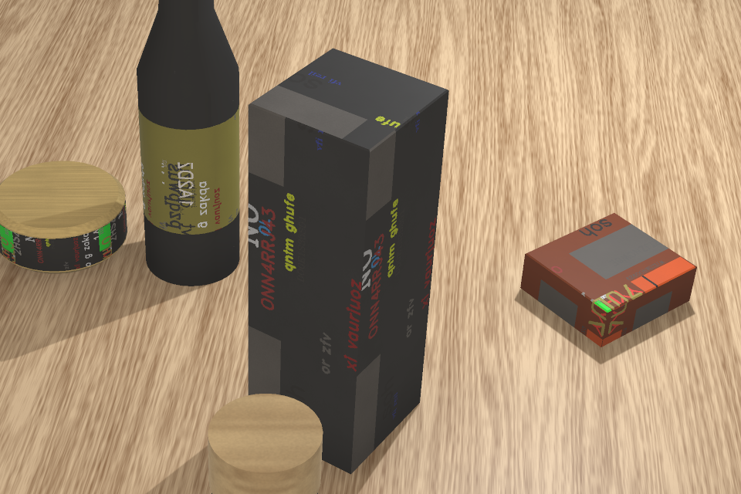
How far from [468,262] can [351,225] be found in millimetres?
266

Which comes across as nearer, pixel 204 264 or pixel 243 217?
pixel 204 264

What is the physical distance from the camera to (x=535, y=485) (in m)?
0.794

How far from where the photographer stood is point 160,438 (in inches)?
31.87

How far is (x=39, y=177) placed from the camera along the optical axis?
94.8 centimetres

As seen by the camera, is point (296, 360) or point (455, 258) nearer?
point (296, 360)

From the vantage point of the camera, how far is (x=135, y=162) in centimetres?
103.2

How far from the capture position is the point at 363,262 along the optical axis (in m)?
0.709

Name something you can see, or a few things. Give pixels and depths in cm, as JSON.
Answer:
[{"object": "can", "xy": [61, 217], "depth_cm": 91.4}]

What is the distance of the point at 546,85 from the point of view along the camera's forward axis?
115.0 centimetres

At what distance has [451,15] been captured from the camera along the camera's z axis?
1.240 meters

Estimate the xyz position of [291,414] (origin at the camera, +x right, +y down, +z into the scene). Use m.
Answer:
(-0.021, 0.045, 0.389)

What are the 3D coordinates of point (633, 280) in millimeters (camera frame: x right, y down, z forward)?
(162, 21, 901)

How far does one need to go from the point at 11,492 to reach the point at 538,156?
47.0 centimetres

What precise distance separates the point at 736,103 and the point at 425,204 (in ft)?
1.576

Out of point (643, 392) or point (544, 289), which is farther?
point (544, 289)

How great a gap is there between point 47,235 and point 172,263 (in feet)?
0.257

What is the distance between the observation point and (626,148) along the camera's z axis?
1.080 m
